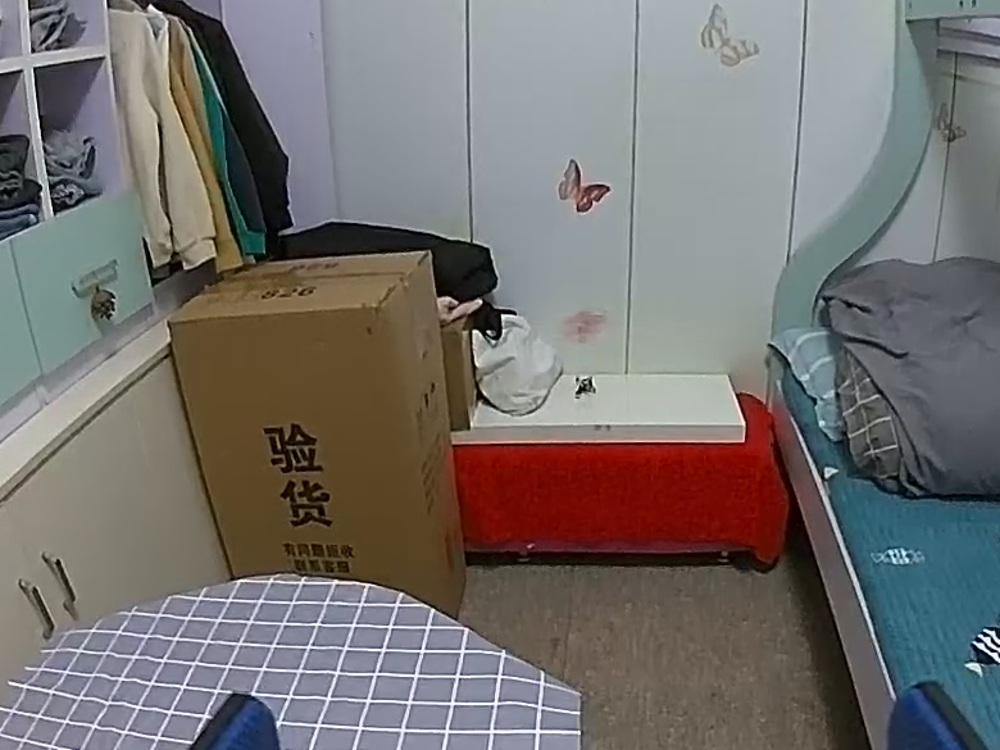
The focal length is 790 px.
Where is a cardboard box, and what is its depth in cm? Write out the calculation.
Location: (462, 389)
Opposite edges: (454, 324), (465, 428)
Size in the image = √((465 - 454)² + (428 - 324)²) = 105 px
True size ≈ 25.2 cm
Distance from the camera = focal length × true size / size in the image = 790 × 25.2 / 105 = 189.6 cm
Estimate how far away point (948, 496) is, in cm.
146.7
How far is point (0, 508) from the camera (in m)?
0.902
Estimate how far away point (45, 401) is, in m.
1.114
